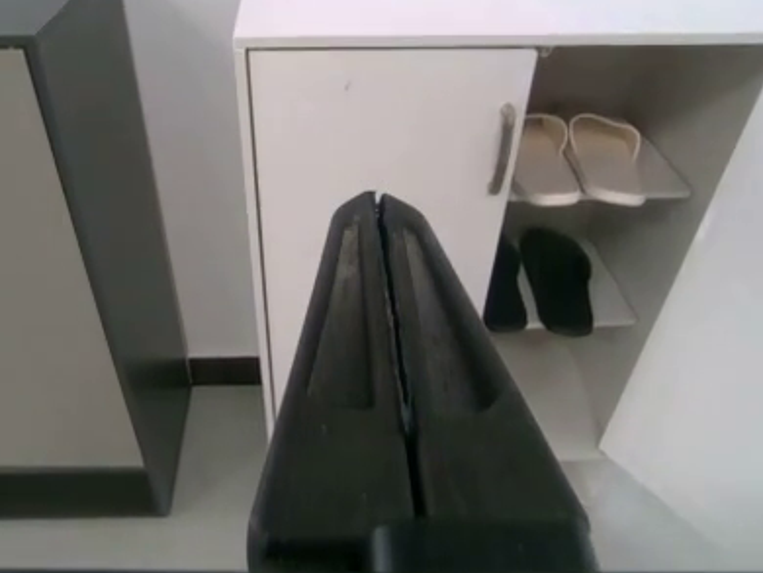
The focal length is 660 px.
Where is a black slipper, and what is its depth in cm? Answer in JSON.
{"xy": [556, 261], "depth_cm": 91.9}
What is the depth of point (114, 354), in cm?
77.8
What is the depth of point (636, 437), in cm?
87.1
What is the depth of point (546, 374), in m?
1.043
